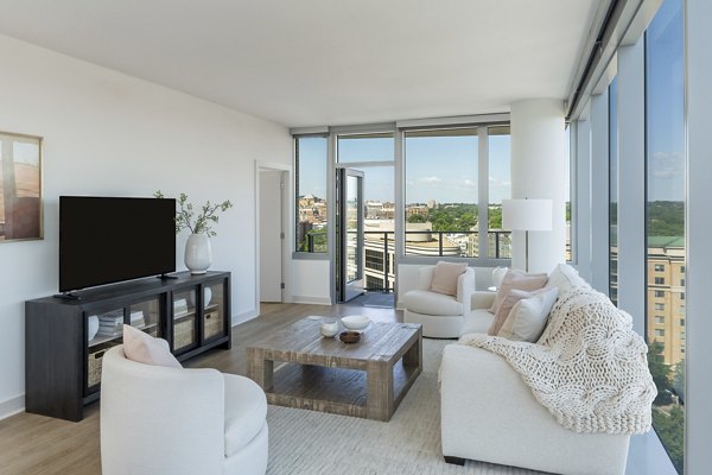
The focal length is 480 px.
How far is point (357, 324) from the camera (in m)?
3.656
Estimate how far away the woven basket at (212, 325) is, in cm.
464.5
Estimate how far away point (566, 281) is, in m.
3.469
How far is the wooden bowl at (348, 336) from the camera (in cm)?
346.4
